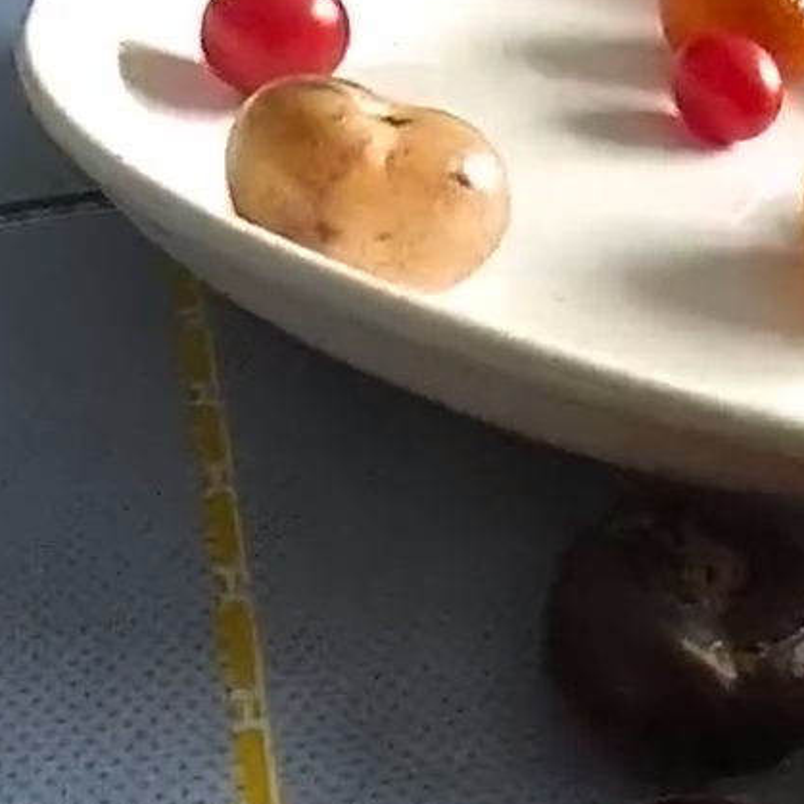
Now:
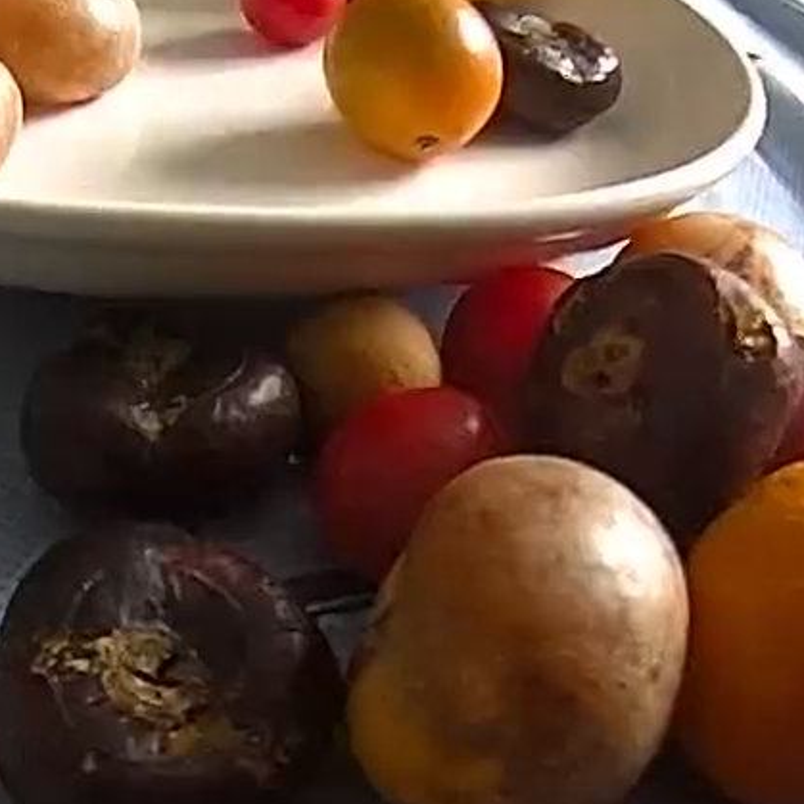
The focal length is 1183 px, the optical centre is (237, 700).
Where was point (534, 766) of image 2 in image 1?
out of view
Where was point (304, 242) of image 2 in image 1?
out of view
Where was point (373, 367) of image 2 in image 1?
out of view
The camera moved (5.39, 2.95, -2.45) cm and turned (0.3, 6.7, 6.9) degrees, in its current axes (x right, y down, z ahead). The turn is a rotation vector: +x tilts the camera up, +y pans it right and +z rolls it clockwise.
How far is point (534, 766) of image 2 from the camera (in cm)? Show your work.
Same point in image 1: out of view, so can't triangulate
Estimated depth ≈ 12.1 cm
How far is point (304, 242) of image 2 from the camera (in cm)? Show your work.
Same point in image 1: out of view, so can't triangulate
Estimated depth ≈ 16.1 cm
